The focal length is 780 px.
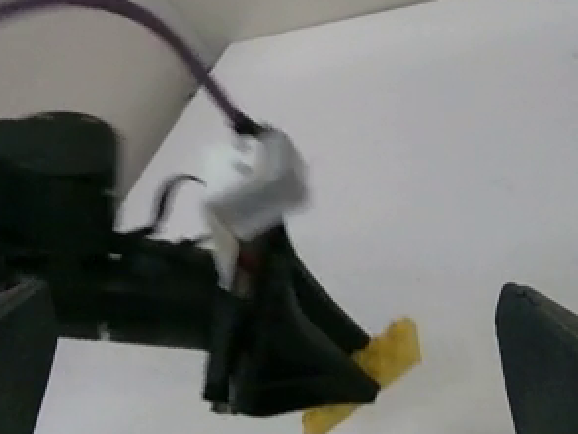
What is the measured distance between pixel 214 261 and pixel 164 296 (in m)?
0.03

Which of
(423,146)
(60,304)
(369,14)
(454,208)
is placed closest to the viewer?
(60,304)

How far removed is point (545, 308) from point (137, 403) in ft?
2.24

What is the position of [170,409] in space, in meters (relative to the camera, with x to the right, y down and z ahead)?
(-0.111, 0.180, 0.729)

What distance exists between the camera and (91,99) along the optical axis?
3.529 feet

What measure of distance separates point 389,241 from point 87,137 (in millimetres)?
398

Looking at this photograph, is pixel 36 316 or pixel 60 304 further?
pixel 60 304

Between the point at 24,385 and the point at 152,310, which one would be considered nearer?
the point at 24,385

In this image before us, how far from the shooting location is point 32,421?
0.460ft

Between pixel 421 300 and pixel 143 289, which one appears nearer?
pixel 143 289

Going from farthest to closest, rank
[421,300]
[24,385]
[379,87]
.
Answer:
[379,87] > [421,300] > [24,385]

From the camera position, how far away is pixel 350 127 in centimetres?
86.9

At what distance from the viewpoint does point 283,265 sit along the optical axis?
390 millimetres

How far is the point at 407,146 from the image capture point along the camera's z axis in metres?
0.79

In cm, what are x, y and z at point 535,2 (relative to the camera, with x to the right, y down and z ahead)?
(26.9, -23.4, 83.4)

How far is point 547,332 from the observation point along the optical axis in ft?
0.39

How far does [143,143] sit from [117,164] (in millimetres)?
787

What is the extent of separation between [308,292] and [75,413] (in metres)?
0.45

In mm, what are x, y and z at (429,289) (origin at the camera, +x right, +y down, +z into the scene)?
(118, 61, 653)

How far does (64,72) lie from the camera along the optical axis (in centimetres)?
104.6

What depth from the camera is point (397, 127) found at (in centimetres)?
82.0

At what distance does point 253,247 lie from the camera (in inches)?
14.82

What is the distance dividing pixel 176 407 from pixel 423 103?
1.313ft
